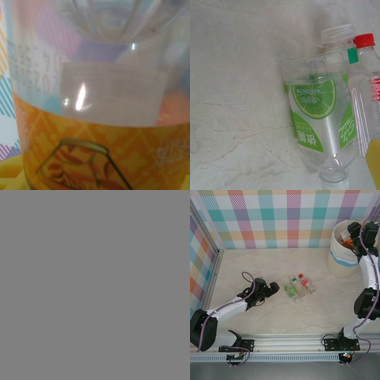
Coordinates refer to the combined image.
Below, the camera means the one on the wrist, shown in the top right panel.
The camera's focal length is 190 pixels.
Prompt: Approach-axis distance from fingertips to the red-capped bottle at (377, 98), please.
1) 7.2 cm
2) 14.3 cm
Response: 2

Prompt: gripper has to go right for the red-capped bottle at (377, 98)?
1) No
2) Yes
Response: 2

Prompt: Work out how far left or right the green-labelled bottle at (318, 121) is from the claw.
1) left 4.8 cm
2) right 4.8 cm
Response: 2

